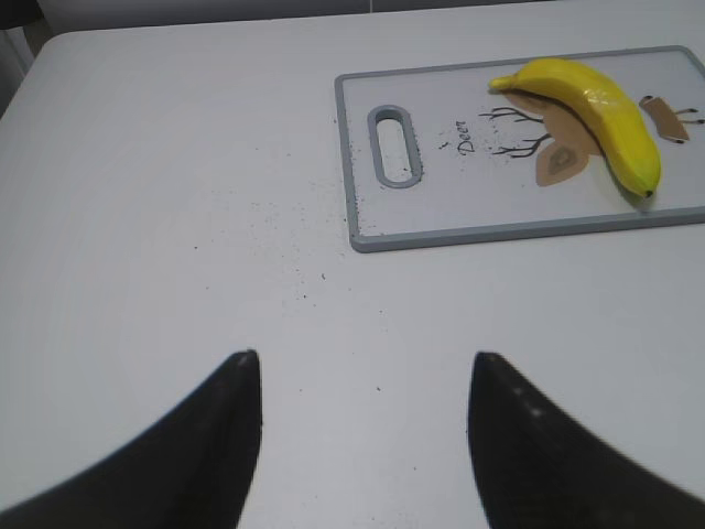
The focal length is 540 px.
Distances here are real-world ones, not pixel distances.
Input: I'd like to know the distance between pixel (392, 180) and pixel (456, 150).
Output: The distance is about 6.6 cm.
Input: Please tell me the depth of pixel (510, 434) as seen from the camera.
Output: That's 9.3 cm.
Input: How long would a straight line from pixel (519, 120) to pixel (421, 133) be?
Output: I'd say 9.0 cm.
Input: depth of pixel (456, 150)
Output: Pixel (456, 150) sits about 47.8 cm away.
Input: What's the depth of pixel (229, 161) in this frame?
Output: Roughly 49.8 cm from the viewpoint.
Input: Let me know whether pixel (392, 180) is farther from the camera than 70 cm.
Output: no
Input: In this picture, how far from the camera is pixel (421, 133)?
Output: Maybe 49.6 cm.
